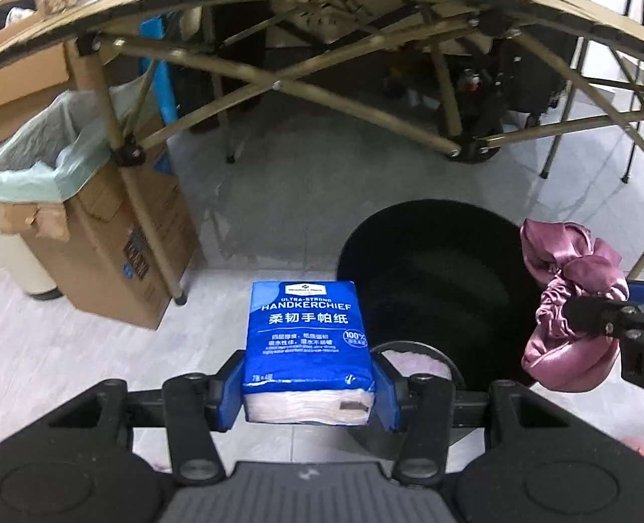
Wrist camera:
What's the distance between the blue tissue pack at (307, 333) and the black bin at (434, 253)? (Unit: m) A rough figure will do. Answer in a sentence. It comes to 0.32 m.
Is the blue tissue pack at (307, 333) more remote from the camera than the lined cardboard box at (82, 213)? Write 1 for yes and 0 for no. 0
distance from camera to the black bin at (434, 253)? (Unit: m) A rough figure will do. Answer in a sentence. It's 0.43 m away.
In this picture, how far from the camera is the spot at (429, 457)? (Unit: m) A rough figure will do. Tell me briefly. Depth: 0.06 m.
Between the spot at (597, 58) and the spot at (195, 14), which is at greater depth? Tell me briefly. The spot at (597, 58), I'd say.
